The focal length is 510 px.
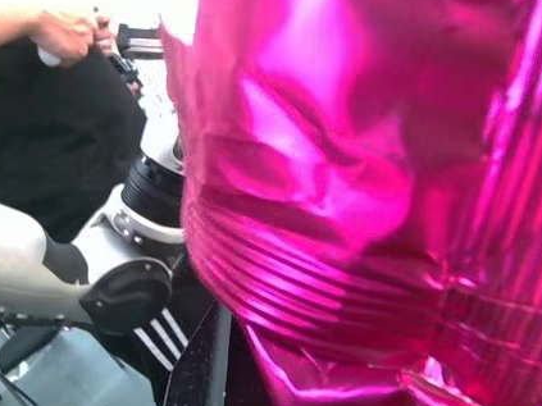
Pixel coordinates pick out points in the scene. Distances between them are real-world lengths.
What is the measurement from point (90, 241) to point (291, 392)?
325mm

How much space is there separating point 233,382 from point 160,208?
279mm

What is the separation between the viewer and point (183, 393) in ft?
0.22

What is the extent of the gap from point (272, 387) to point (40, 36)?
2.437 feet

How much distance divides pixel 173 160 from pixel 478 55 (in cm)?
26.2

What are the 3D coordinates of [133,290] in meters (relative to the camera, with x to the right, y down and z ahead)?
(-0.096, 0.061, 0.352)

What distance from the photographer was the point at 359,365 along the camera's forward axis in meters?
0.06

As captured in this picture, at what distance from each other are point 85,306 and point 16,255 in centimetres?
5.9

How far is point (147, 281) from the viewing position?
13.97 inches

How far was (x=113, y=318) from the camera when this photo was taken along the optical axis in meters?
0.35

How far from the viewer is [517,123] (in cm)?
6.0

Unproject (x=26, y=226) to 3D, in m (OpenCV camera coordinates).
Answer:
(-0.159, 0.015, 0.325)

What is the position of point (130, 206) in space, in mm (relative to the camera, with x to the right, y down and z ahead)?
(-94, 3, 339)

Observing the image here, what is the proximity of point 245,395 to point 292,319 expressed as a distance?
0.036ft

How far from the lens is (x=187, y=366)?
0.07 metres

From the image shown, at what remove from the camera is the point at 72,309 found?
1.099ft

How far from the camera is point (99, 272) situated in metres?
0.34

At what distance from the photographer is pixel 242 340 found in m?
0.06
